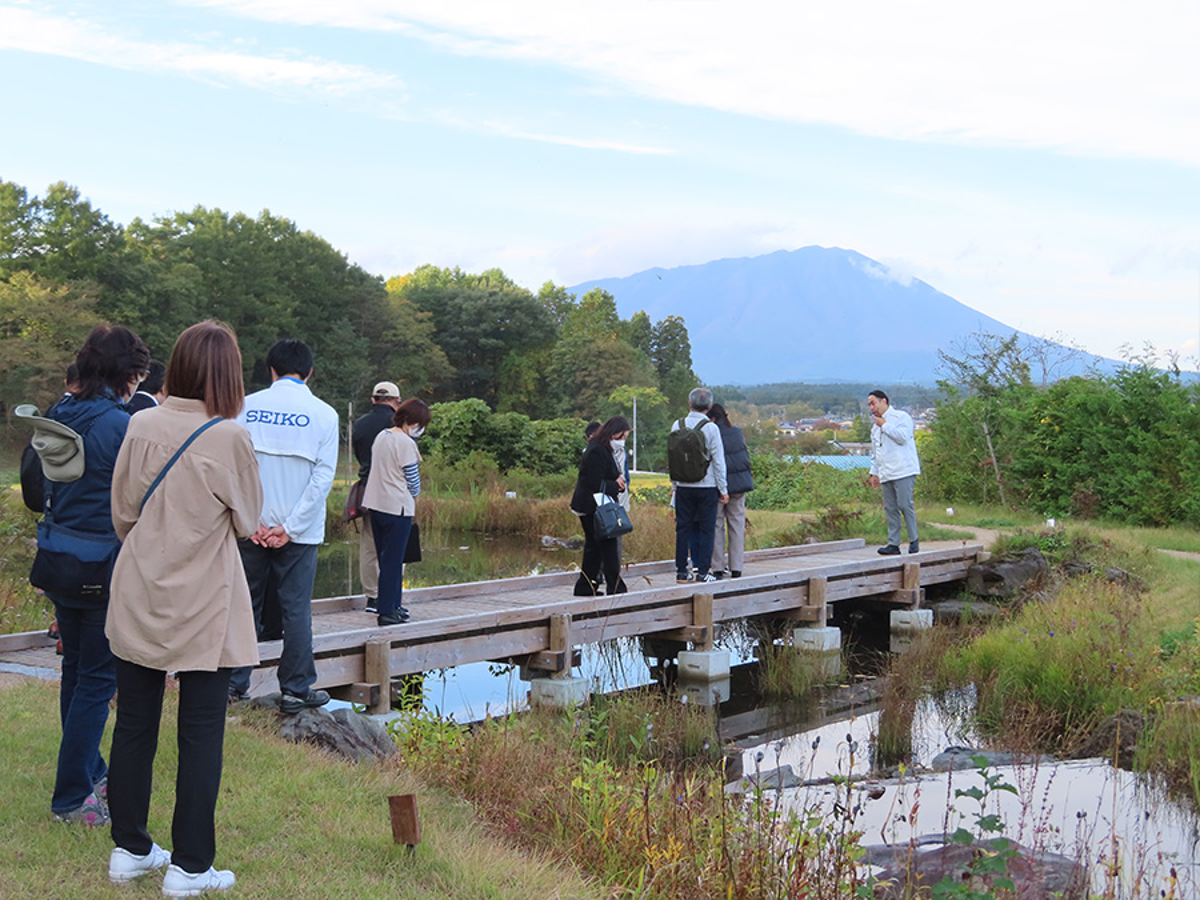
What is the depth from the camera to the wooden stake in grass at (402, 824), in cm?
431.6
